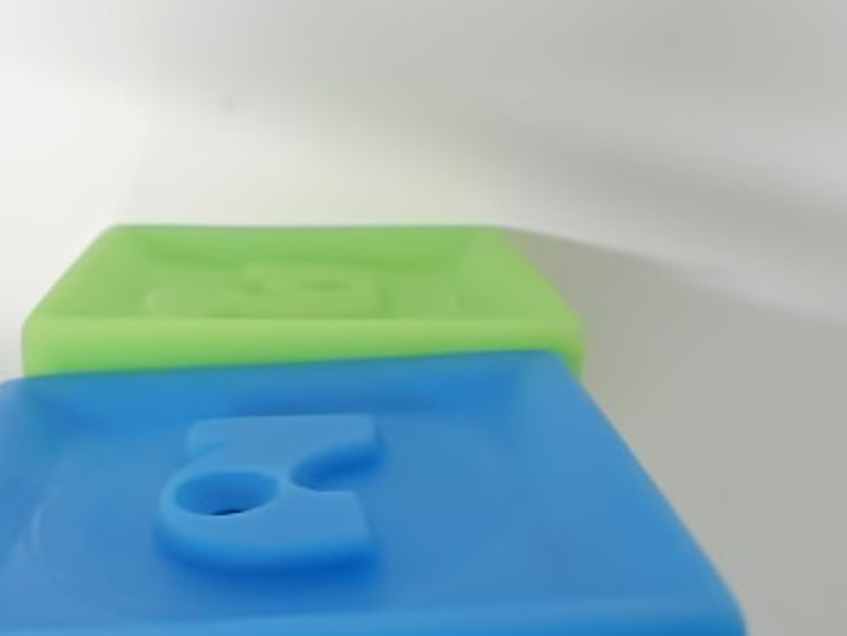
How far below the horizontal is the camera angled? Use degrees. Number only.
76
